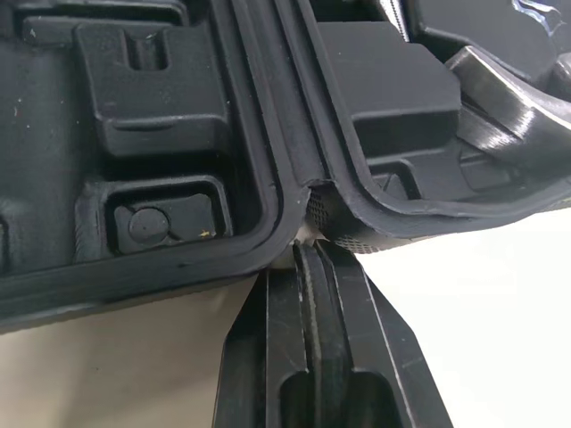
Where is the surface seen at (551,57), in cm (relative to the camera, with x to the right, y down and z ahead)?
(9.2, -5.2, 11.8)

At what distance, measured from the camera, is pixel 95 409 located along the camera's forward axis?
0.082 metres

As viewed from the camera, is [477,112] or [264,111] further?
[477,112]

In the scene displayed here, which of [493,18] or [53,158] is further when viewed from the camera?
[493,18]

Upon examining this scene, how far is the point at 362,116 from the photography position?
86 millimetres

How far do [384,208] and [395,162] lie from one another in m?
0.034

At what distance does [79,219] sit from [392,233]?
0.224ft

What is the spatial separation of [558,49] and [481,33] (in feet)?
0.107

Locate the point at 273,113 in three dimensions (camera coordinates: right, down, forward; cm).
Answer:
(-0.3, -2.2, 7.7)

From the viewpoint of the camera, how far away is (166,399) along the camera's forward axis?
0.084 m

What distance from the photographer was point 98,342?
8.6 cm

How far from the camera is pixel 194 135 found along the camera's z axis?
0.267 ft

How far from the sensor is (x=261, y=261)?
0.211 feet

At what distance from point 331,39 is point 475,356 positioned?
0.103 metres

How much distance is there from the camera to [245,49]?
0.268ft

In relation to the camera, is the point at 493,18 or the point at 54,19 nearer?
the point at 54,19

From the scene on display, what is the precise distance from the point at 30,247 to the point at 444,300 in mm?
113

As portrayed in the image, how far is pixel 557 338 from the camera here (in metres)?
0.115

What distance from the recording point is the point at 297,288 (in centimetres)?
7.0

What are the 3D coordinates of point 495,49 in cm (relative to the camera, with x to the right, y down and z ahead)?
(6.8, -5.2, 11.2)
